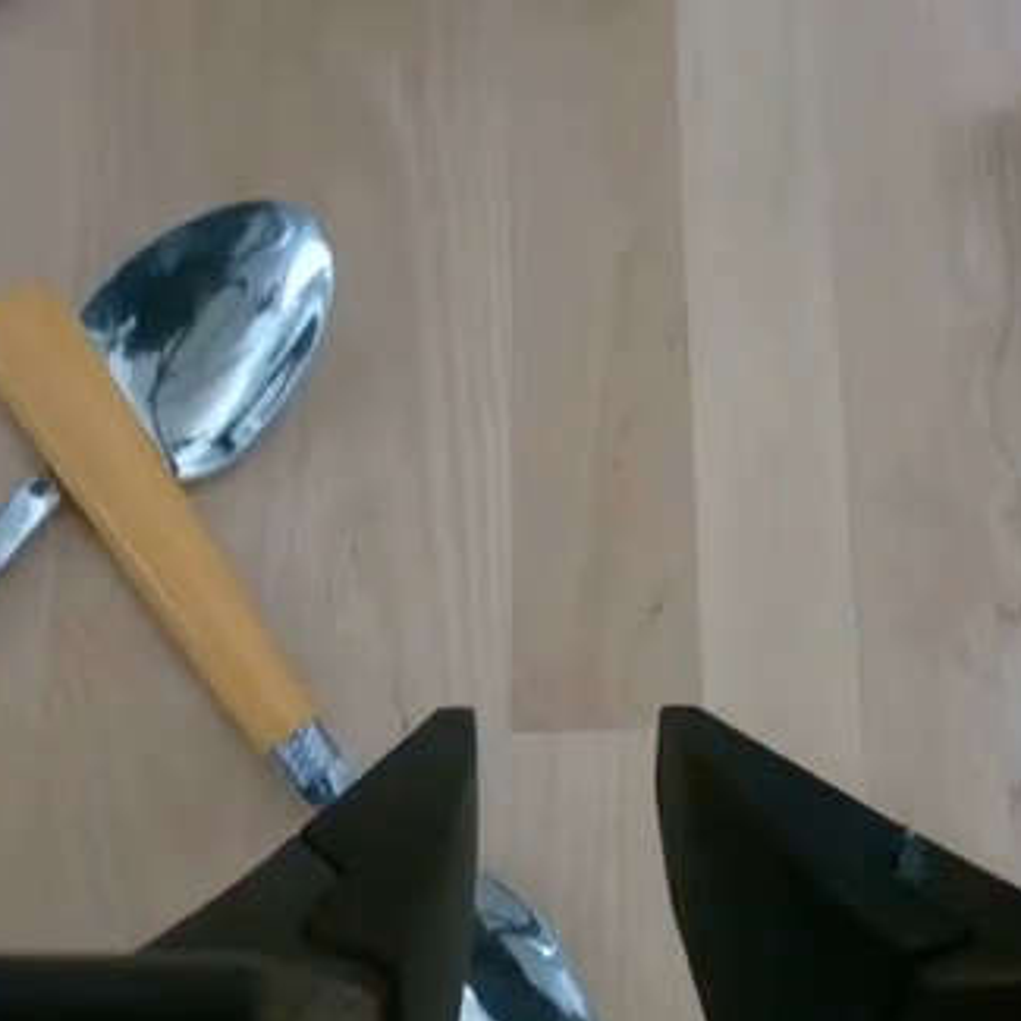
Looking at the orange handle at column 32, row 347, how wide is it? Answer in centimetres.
1.7 centimetres

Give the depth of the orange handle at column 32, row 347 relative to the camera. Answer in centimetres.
18.4 centimetres

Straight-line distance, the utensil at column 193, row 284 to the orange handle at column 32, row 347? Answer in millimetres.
31 millimetres

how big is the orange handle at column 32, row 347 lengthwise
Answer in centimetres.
9.5 centimetres

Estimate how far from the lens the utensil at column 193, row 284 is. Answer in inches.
7.4 inches

